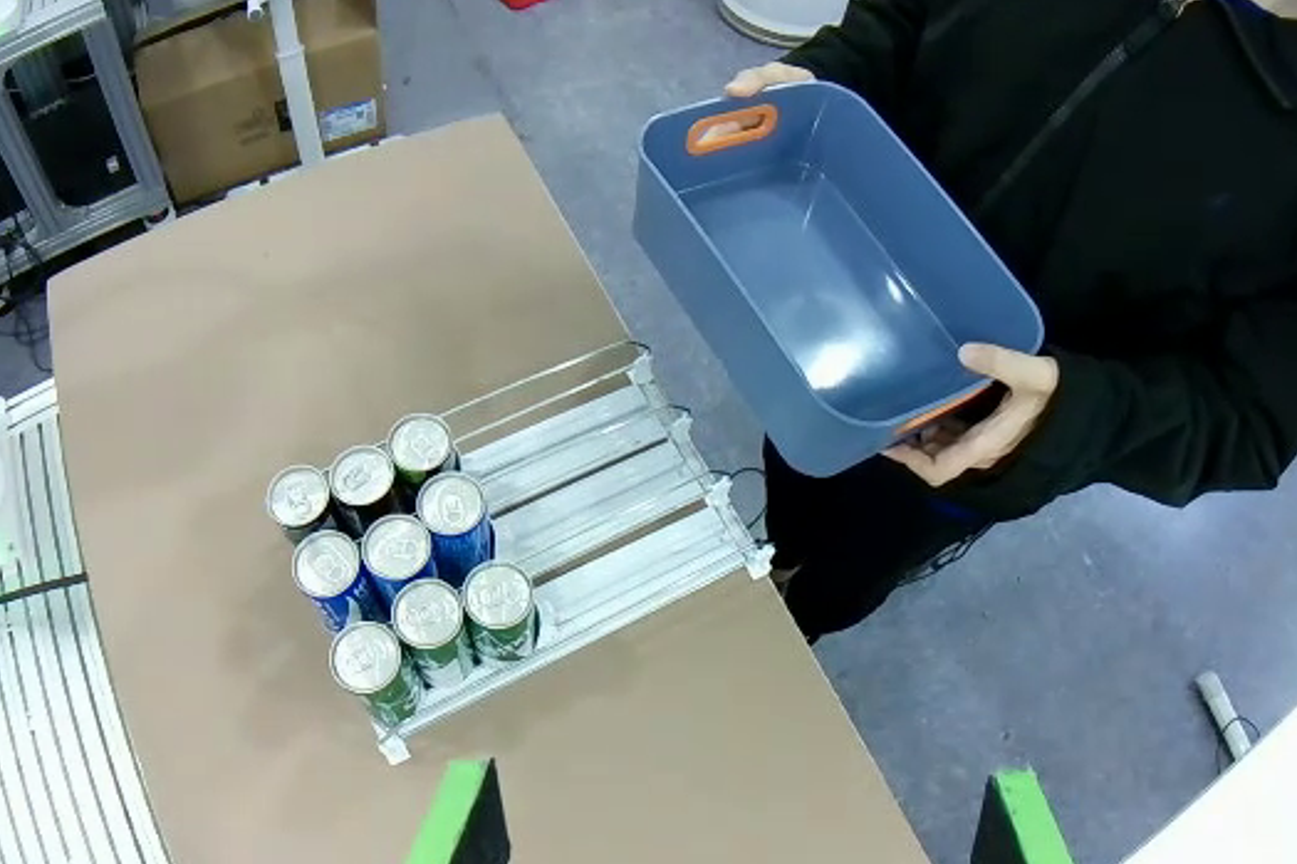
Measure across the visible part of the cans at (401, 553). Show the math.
Actual size ≈ 5.5 cm
Endpoints: (370, 580), (427, 532)
Apparent size = √((427 - 370)² + (580 - 532)²) = 75 px
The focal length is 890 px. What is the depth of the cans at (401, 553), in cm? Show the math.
Distance = focal length × actual size / apparent size = 890 × 5.5 / 75 = 65.3 cm
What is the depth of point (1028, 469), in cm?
60.4
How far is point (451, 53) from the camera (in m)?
2.183
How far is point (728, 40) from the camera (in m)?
2.395
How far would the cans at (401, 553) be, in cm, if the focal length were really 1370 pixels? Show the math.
Distance = focal length × actual size / apparent size = 1370 × 5.5 / 75 = 100.5 cm
